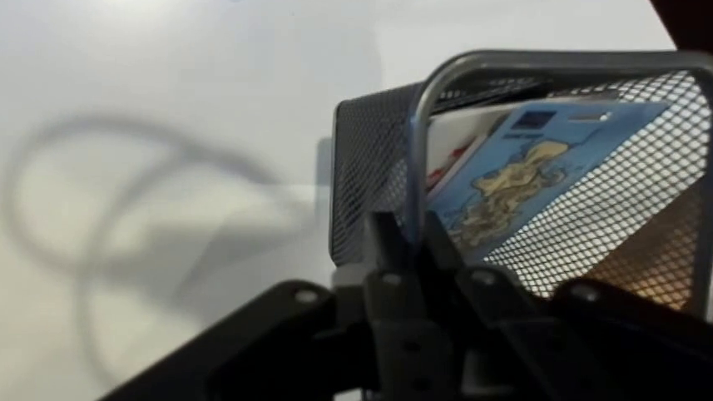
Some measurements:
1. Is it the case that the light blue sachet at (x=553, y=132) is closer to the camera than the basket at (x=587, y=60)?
No.
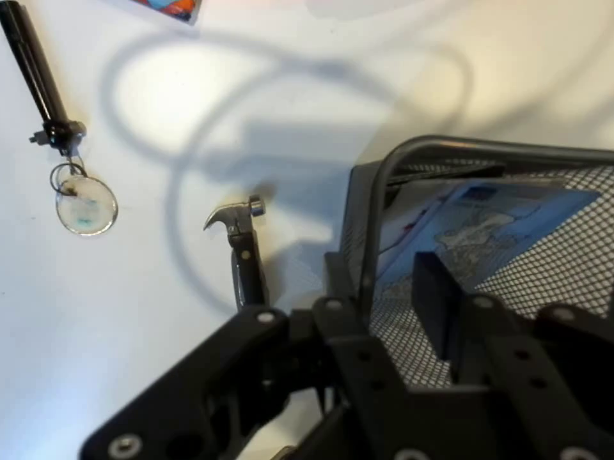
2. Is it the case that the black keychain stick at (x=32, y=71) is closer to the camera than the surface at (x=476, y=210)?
No.
